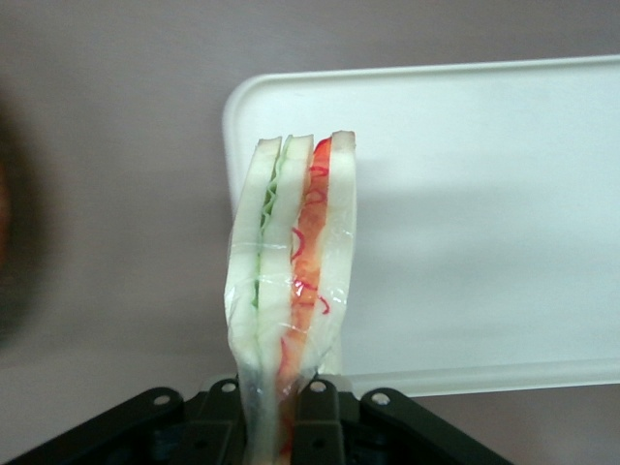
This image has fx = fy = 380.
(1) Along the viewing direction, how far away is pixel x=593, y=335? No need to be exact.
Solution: 328 mm
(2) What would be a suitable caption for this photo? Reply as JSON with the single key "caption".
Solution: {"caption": "A gripper holding a wrapped sandwich over the edge of a white tray"}
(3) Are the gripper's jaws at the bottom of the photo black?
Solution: Yes, they are black
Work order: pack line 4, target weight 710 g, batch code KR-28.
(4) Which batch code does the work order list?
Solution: KR-28
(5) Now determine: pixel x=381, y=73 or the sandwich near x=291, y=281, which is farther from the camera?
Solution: pixel x=381, y=73
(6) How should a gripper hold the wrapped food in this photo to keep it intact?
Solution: Gently, without squeezing it hard
